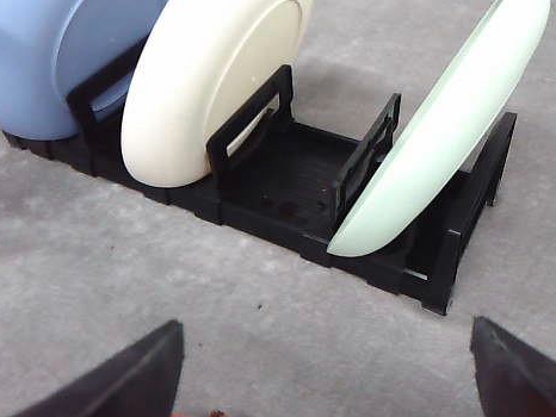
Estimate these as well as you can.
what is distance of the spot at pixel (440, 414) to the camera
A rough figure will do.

I'd say 0.29m.

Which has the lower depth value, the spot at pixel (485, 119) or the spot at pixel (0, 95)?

The spot at pixel (485, 119) is nearer.

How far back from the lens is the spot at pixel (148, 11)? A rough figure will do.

Approximately 0.44m.

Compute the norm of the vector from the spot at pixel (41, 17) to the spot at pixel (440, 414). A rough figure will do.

Looks like 0.33m.

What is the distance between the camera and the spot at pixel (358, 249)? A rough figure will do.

0.28m or so.

